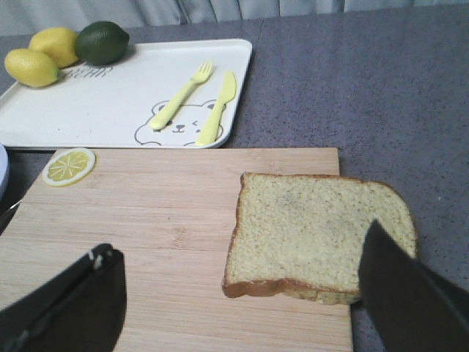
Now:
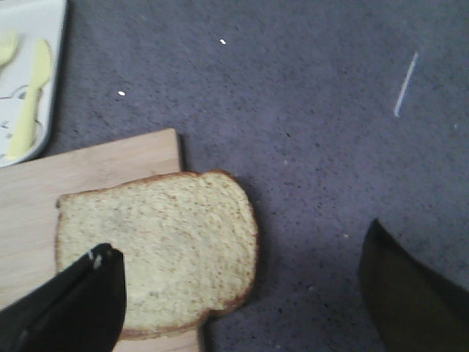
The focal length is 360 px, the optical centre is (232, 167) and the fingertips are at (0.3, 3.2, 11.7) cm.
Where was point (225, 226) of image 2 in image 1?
[386, 226]
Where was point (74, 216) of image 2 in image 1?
[254, 188]
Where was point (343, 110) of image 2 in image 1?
out of view
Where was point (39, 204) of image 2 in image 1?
[220, 179]
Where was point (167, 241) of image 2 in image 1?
[332, 224]
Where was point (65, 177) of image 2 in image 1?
[242, 164]
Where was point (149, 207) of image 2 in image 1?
[317, 196]
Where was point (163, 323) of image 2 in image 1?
[326, 284]
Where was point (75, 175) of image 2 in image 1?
[250, 165]
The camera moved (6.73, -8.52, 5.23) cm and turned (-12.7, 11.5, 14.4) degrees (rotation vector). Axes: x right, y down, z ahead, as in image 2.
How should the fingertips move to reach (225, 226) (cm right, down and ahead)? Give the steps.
In image 1: (386, 226)
Lens distortion: small
With the camera's turn undone = (386, 226) rotated by (12.7, -11.5, -14.4) degrees = (306, 116)
Shift in y = 116 - 226 = -110 px
Pixels from centre = 116 - 167 = -51 px
Depth = (focal length * move down - pixels from centre * move ahead) / shift = (360 * (-8.52) - (-51) * 5.23) / (-110) = (-3067.2 - (-266.73)) / (-110) = -2800.47 / (-110) = 25.5 cm
Right of the camera = (x - centre x) * depth / focal length = (225 - 232) * 25.5 / 360 = -0.5 cm
Down from the camera = (y - centre y) * depth / focal length = (226 - 167) * 25.5 / 360 = 4.2 cm
Offset = (right, down, depth) - fingertips = (-0.5, 4.2, 25.5) - (0.3, 3.2, 11.7) = (-0.8, 1.0, 13.8) cm
Between the fingers? no
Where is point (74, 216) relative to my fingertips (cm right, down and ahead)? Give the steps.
In image 1: (254, 188)
Lens distortion: small
With the camera's turn undone = (254, 188) rotated by (12.7, -11.5, -14.4) degrees = (176, 111)
Shift in y = 111 - 216 = -105 px
Pixels from centre = 111 - 167 = -56 px
Depth = (focal length * move down - pixels from centre * move ahead) / shift = (360 * (-8.52) - (-56) * 5.23) / (-105) = (-3067.2 - (-292.88)) / (-105) = -2774.32 / (-105) = 26.4 cm
Right of the camera = (x - centre x) * depth / focal length = (74 - 232) * 26.4 / 360 = -11.6 cm
Down from the camera = (y - centre y) * depth / focal length = (216 - 167) * 26.4 / 360 = 3.6 cm
Offset = (right, down, depth) - fingertips = (-11.6, 3.6, 26.4) - (0.3, 3.2, 11.7) = (-11.9, 0.4, 14.7) cm
Between the fingers? no
